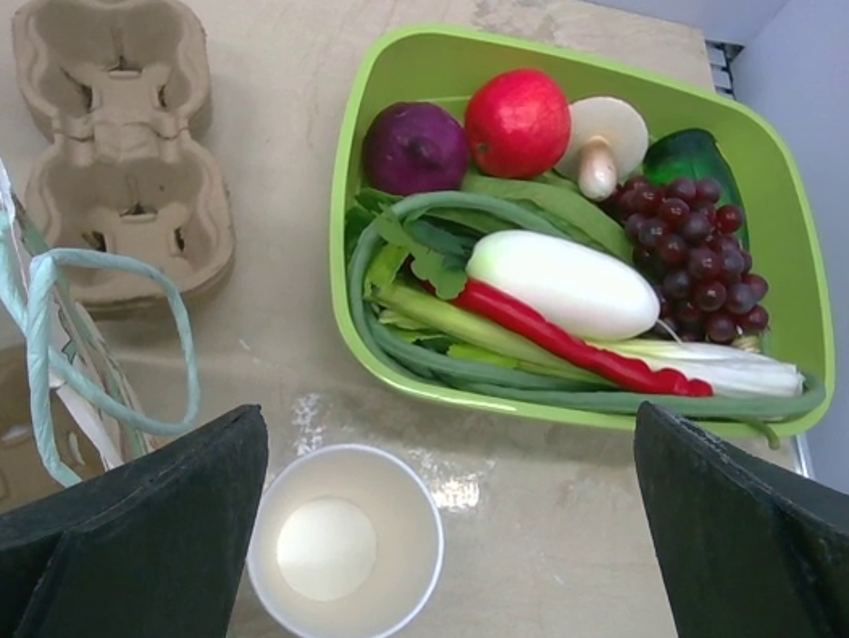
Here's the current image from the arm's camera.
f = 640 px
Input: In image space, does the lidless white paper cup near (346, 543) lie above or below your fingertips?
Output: The lidless white paper cup near (346, 543) appears below the fingertips in the camera image.
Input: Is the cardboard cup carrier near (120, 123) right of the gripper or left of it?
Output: I'd say left.
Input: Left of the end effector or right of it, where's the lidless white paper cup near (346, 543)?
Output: Left, that's it.
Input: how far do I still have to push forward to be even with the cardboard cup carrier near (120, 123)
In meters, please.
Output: Approximately 0.247 m.
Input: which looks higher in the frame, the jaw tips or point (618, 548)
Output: The jaw tips are higher in the frame.
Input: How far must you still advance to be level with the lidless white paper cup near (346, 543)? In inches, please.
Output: 2.8 in more.
